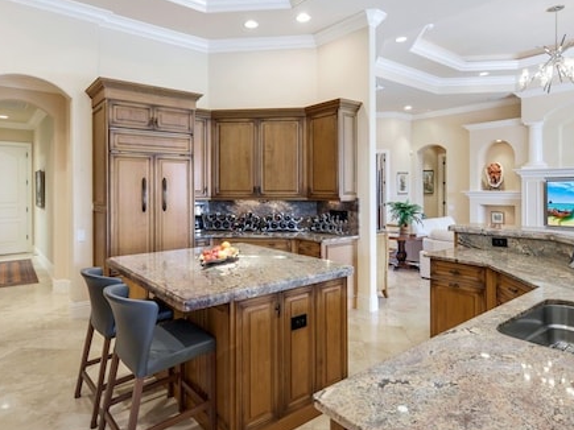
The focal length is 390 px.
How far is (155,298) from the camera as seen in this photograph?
2.86 metres

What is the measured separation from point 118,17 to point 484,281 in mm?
4744

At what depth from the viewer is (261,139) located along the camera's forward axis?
505 centimetres

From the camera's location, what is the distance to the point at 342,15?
445 centimetres

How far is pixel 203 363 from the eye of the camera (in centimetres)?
235

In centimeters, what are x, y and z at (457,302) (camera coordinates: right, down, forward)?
(131, 67, 305)

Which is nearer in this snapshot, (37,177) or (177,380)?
(177,380)

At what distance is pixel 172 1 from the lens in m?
4.15

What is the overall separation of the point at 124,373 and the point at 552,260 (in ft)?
11.0

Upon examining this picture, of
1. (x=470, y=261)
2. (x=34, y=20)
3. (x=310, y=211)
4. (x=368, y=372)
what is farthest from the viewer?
(x=310, y=211)

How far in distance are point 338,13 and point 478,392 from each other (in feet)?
14.4

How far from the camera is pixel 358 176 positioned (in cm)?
473

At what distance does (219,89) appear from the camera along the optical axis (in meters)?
5.32

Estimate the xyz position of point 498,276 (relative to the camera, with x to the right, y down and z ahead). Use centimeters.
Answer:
(146, 42, 274)

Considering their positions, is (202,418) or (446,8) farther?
(446,8)

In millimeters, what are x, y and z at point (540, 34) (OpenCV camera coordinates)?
(3692, -2635, 5632)

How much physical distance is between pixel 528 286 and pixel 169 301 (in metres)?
2.03

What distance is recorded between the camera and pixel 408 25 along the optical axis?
4.78m

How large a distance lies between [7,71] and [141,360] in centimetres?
362

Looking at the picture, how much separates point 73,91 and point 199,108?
59.1 inches

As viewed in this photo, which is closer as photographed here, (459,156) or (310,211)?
(310,211)

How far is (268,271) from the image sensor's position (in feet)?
8.15

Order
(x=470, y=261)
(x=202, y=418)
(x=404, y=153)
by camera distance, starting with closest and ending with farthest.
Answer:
(x=202, y=418), (x=470, y=261), (x=404, y=153)
